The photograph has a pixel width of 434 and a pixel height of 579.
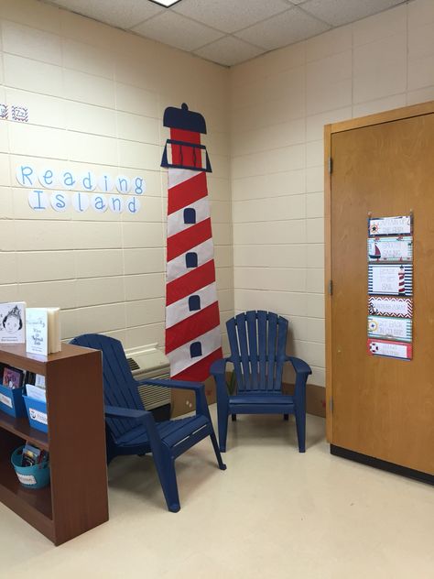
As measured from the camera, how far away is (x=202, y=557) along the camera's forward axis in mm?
2318

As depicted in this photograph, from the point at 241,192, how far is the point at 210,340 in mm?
1362

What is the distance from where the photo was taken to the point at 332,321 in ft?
10.6

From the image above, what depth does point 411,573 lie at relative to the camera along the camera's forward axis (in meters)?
2.18

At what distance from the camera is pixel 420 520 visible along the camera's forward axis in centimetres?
256

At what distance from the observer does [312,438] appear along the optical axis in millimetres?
3621

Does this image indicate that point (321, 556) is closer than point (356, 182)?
Yes

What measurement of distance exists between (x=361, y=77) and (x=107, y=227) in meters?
2.15

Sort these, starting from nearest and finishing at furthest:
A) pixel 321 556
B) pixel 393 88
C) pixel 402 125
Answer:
1. pixel 321 556
2. pixel 402 125
3. pixel 393 88

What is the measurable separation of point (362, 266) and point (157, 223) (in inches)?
65.7

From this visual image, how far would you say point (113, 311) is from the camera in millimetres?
3637

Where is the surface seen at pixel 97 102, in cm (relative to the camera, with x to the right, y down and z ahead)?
(-85, -133, 346)

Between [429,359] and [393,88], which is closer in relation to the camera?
[429,359]

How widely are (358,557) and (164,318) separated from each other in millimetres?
2269

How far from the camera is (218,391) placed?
3498mm

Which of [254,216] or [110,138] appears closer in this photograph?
[110,138]

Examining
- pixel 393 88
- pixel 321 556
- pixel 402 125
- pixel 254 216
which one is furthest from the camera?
pixel 254 216

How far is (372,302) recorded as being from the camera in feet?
9.95

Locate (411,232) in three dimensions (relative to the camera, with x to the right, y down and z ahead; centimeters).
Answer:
(114, -33, 284)

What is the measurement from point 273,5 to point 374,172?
1.36 m

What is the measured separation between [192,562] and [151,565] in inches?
7.6

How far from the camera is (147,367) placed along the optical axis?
362 centimetres

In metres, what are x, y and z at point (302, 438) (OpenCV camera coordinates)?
(0.60, 1.04, 3.39)
